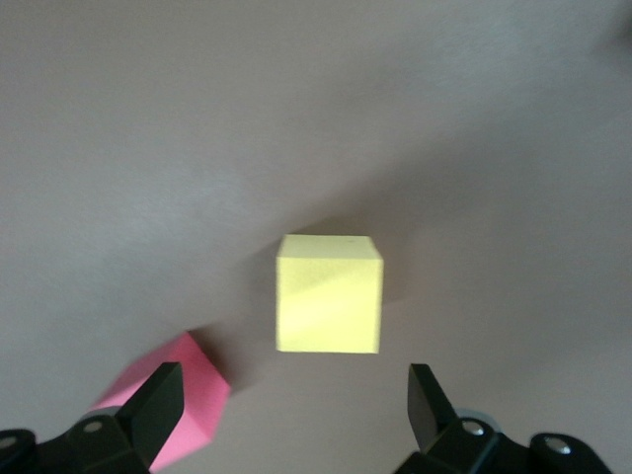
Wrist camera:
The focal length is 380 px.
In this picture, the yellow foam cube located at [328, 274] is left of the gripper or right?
right
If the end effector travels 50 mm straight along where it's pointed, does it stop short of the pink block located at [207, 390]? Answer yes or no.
yes
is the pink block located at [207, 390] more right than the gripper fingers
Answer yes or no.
no
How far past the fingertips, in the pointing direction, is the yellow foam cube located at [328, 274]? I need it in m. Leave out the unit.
0.063
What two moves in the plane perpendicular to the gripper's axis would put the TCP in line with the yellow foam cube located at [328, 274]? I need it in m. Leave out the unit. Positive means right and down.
0.016, -0.038
